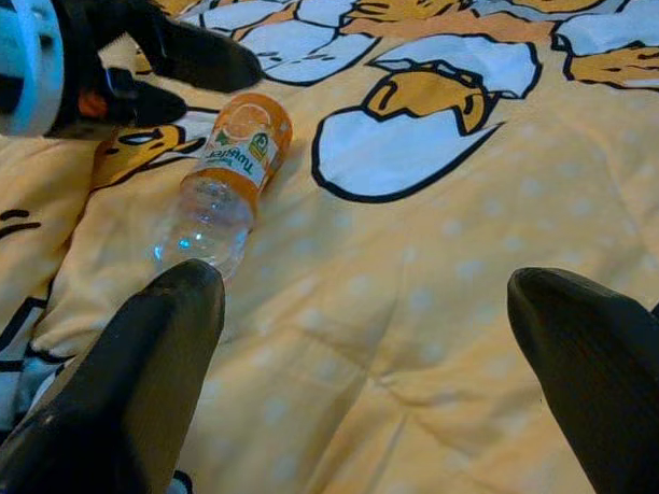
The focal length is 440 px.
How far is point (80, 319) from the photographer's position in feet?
0.802

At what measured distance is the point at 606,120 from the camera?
0.298 metres

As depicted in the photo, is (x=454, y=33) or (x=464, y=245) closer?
(x=464, y=245)

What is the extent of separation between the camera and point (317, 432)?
19.8 cm

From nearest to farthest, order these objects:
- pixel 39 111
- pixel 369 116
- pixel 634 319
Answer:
pixel 634 319 → pixel 39 111 → pixel 369 116

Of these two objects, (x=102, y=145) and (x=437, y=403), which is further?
(x=102, y=145)

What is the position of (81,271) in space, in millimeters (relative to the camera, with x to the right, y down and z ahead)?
(-148, 15, 262)

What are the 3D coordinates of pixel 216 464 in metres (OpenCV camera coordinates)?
(-0.051, 0.099, 0.201)

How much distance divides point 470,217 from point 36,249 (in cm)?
25.1

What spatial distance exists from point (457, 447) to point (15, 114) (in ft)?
0.730

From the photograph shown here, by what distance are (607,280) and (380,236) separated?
0.390 feet

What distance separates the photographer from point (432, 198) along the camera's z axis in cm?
26.8

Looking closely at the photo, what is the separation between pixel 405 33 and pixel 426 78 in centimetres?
11.0

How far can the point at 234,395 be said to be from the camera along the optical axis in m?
0.211

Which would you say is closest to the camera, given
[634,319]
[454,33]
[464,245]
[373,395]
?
[634,319]

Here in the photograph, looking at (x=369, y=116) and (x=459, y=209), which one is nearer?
(x=459, y=209)

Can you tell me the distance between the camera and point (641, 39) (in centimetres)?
37.7

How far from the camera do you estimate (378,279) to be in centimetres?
23.6

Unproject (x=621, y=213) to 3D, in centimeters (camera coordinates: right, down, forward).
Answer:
(16.5, -1.9, 24.3)

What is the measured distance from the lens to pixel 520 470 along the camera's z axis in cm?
17.3

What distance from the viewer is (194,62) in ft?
0.770

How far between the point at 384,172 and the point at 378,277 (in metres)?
0.087

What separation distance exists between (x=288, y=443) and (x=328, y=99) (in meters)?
0.272
